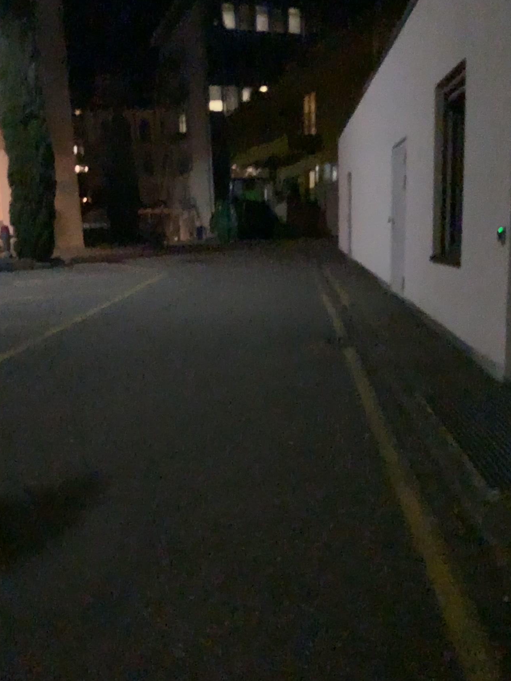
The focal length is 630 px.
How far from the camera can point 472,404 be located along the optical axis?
13.5 ft

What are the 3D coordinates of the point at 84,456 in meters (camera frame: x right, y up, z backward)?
(-0.97, -0.65, -3.56)

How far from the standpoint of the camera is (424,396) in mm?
4394

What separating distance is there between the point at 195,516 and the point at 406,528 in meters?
0.93

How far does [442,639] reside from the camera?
203 cm

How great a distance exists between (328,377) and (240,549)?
2.46m

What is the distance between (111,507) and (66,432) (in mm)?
1122

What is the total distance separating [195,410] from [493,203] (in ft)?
8.34

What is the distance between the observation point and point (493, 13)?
438cm

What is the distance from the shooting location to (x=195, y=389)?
473 centimetres

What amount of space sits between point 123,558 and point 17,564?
0.41 m

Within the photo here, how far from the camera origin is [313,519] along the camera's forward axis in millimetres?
2831

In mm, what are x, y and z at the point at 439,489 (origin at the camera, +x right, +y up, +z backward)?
(909, -735, -3107)

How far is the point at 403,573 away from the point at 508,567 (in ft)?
1.30

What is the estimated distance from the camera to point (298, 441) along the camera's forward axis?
3.73 m

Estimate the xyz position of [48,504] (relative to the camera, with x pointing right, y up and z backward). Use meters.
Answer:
(-0.98, -0.78, -2.99)

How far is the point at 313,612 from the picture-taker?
2.17 m

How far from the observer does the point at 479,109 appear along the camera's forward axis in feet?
15.3
